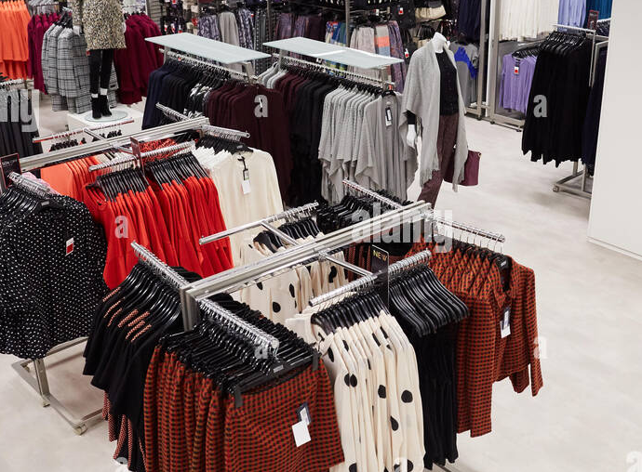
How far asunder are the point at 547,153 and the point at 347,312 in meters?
4.65

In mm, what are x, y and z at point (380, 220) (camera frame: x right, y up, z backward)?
(252, 63, -3361)

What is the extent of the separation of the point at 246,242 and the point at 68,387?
1.40 meters

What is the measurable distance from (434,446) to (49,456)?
210 cm

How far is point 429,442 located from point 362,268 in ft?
2.70

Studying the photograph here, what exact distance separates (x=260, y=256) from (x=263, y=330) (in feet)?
2.39

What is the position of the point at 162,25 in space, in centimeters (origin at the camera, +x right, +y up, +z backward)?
(-179, 241, -953)

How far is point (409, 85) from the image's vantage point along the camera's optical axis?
5.60 meters

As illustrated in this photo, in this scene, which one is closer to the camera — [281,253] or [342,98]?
[281,253]

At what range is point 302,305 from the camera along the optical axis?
358 centimetres

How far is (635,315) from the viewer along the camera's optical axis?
17.3 feet

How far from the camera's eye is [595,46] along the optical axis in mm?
6537

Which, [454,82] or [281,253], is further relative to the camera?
[454,82]

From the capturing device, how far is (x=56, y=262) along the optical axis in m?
4.08

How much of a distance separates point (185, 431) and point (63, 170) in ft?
6.73

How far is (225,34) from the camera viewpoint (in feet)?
28.1

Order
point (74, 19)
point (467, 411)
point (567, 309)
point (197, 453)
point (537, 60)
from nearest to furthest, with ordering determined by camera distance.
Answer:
point (197, 453), point (467, 411), point (567, 309), point (537, 60), point (74, 19)

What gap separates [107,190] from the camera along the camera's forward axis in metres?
4.21

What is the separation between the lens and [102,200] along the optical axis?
13.6 feet

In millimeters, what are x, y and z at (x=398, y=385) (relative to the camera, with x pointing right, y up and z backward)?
(298, -570, -3014)

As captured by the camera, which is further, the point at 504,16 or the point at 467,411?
the point at 504,16

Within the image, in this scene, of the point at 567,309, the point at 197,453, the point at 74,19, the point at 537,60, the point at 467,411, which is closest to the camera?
the point at 197,453

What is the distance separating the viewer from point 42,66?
920 cm
